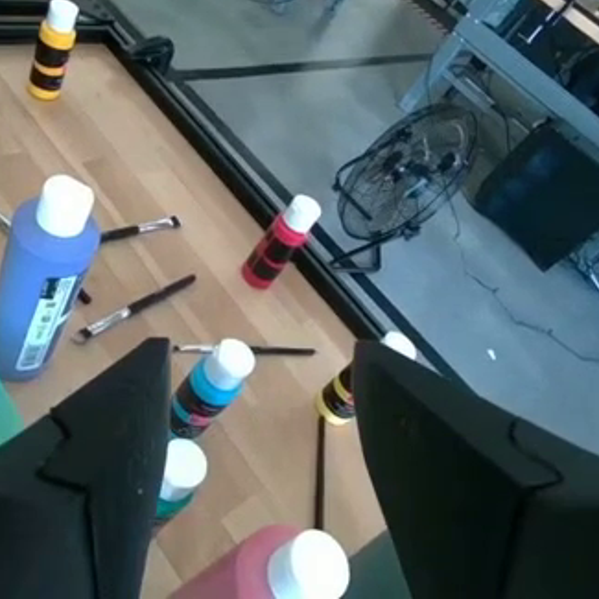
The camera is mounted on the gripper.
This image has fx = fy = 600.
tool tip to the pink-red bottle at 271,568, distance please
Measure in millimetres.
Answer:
179 millimetres.
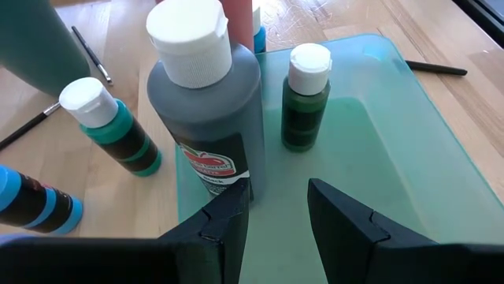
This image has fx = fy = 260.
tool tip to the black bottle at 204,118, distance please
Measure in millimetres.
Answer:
43 millimetres.
